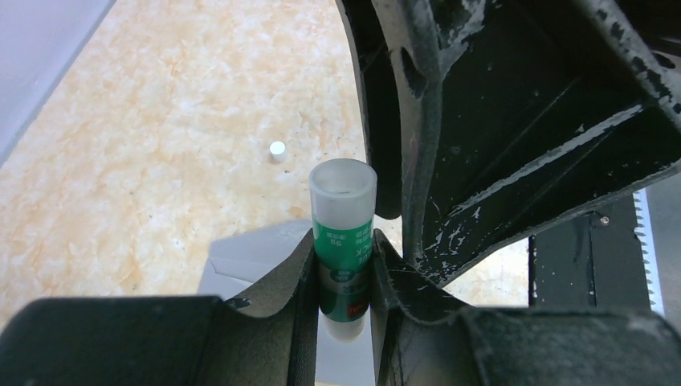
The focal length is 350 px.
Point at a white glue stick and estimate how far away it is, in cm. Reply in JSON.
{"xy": [341, 177], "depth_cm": 9.9}
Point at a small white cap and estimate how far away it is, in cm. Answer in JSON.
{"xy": [344, 331], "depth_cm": 13.1}
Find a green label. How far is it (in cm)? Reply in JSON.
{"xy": [341, 245], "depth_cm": 10.6}
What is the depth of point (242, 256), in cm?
40.8
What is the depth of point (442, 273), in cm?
11.2
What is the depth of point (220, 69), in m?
0.534
